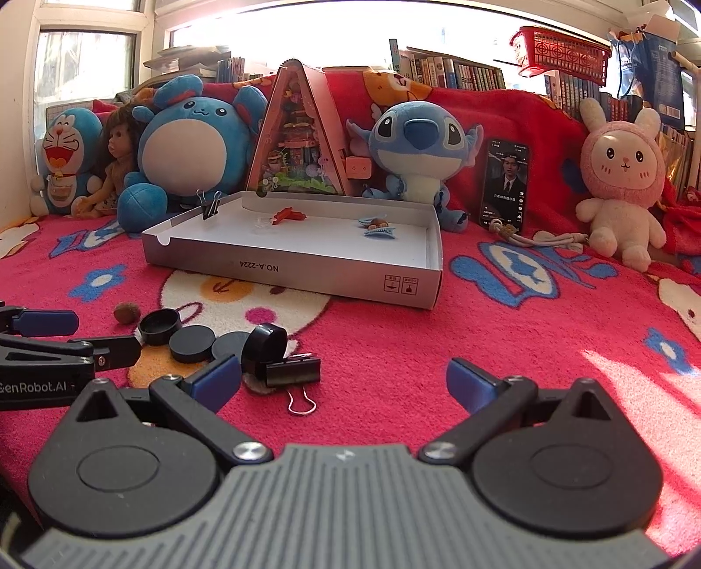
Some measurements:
Operator: I want the one farther from the camera, point x=349, y=134 or point x=436, y=107. Return JSON.
Robot: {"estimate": "point x=349, y=134"}
Operator: How far does point x=349, y=134 sit from point x=449, y=314, in centimeters? Return JSON.
Robot: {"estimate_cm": 38.0}
Operator: the depth at point x=371, y=355, in centimeters? Return JSON.
Robot: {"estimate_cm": 21.0}
Operator: How far does the camera sit from point x=449, y=314, in centimeters? Return JSON.
Robot: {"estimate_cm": 25.6}
